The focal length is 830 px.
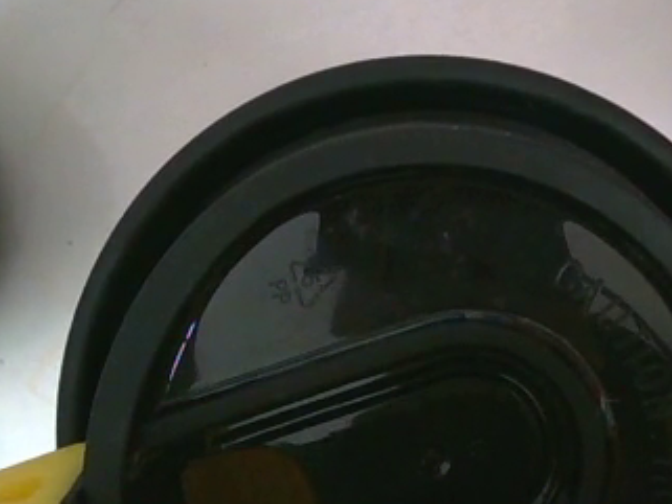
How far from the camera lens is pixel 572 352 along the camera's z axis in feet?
0.30

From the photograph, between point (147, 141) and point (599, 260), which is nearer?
point (599, 260)

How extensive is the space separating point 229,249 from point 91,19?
15.0cm

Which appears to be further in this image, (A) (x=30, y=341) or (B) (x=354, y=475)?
(A) (x=30, y=341)

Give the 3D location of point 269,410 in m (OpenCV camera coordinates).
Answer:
(-0.007, 0.017, 0.093)

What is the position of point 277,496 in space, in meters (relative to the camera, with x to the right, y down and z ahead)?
(-0.006, 0.027, 0.094)

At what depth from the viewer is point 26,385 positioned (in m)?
0.23

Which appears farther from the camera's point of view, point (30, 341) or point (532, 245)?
point (30, 341)

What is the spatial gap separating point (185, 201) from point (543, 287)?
44 millimetres

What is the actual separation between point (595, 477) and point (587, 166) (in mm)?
34

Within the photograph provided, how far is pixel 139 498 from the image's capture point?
9.2cm

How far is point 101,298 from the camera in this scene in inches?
3.96

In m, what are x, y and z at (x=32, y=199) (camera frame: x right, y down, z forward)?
(-0.079, -0.014, 0.224)

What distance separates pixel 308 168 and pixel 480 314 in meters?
0.03

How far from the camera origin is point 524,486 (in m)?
0.09

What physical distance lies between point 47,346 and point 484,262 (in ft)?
0.54

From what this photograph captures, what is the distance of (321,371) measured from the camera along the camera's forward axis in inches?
3.63

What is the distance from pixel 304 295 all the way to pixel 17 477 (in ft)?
0.11

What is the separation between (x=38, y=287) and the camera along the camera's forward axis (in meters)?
0.23

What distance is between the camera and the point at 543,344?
90 mm

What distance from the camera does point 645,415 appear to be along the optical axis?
3.52 inches
